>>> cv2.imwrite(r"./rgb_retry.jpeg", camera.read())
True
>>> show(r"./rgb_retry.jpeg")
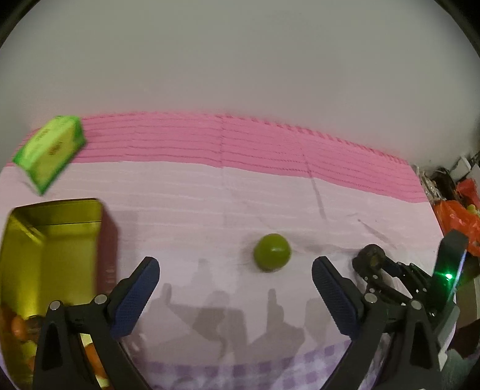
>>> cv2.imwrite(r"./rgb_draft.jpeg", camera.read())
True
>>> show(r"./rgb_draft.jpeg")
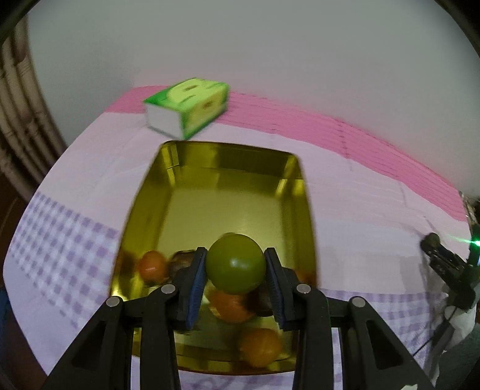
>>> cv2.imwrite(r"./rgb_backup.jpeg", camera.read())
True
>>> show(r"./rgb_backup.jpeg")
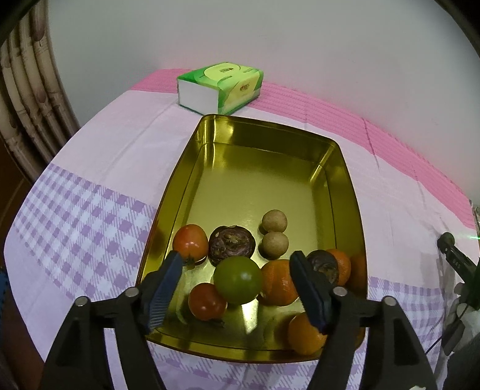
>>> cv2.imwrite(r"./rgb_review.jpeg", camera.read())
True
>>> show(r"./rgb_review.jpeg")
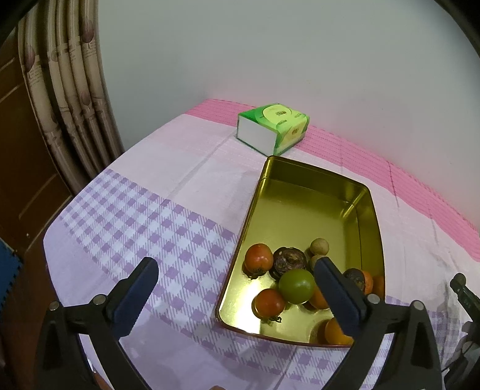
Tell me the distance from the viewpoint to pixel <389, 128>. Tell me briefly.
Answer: Somewhere near 36 cm.
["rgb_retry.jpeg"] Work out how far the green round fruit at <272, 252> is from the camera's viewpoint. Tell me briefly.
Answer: Looks like 17 cm.
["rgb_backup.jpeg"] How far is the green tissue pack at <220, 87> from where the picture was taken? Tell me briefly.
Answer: That's 24 cm.
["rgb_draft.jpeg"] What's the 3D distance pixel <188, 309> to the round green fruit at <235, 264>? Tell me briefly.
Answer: Just about 4 cm.
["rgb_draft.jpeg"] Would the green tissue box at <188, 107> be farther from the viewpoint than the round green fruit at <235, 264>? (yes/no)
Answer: Yes
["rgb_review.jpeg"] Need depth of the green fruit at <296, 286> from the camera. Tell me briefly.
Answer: 15 cm.
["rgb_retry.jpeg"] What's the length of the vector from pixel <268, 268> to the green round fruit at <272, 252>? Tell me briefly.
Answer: About 2 cm.
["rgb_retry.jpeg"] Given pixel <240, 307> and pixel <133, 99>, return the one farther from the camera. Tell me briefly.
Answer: Pixel <133, 99> sits farther back.
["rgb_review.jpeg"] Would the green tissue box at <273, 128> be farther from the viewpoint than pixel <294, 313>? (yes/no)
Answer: Yes
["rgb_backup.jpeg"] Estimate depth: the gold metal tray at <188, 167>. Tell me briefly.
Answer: 19 cm, roughly.
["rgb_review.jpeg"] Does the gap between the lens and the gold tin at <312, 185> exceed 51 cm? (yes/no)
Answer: No
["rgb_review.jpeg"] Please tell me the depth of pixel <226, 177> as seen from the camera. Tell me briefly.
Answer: Depth: 30 cm.
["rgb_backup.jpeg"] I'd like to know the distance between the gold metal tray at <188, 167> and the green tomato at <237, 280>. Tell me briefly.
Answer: Looks like 13 cm.
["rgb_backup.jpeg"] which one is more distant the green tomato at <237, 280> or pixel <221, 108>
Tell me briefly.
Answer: It would be pixel <221, 108>.
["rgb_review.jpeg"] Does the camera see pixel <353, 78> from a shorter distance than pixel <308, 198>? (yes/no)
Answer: No
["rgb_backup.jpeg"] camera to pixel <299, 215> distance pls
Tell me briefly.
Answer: Approximately 20 cm.
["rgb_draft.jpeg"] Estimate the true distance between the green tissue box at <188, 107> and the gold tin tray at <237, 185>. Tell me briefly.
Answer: About 14 cm.
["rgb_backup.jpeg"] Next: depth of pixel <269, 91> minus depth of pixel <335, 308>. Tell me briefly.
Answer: It's 31 cm deeper.
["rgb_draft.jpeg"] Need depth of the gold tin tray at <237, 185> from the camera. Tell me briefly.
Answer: Somewhere near 25 cm.
